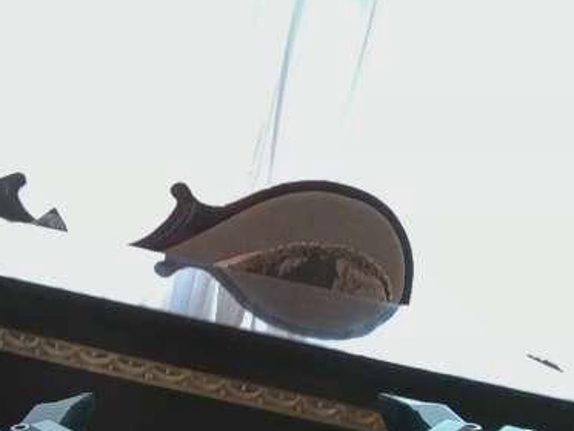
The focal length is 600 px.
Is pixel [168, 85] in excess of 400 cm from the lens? No.
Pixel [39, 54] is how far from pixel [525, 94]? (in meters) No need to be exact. 2.08 m.
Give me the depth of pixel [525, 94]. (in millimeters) 2722 mm.
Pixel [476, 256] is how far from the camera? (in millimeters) 2676 mm.
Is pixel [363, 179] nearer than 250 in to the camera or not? Yes.
